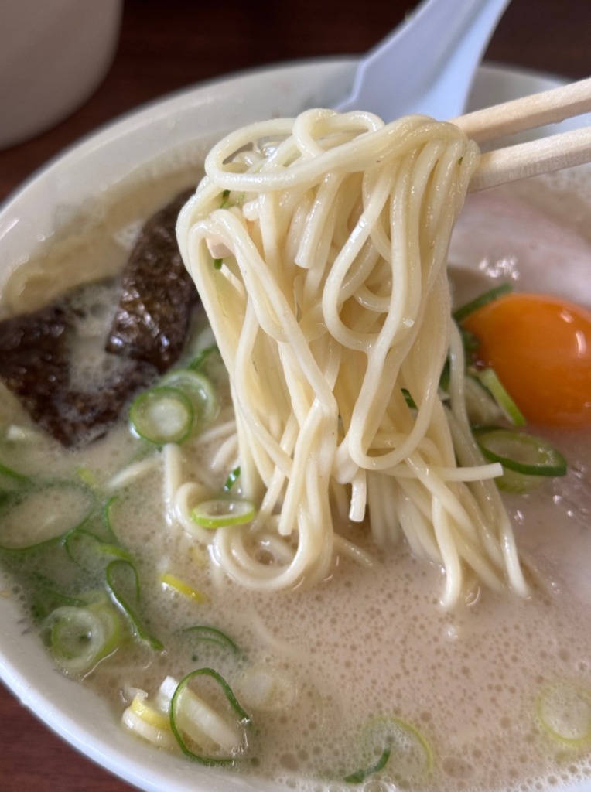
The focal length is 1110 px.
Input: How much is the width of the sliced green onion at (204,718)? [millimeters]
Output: The sliced green onion at (204,718) measures 16 millimetres across.
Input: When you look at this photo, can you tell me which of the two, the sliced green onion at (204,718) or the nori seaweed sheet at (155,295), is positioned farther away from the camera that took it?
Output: Between the sliced green onion at (204,718) and the nori seaweed sheet at (155,295), the greater distance from the camera belongs to the nori seaweed sheet.
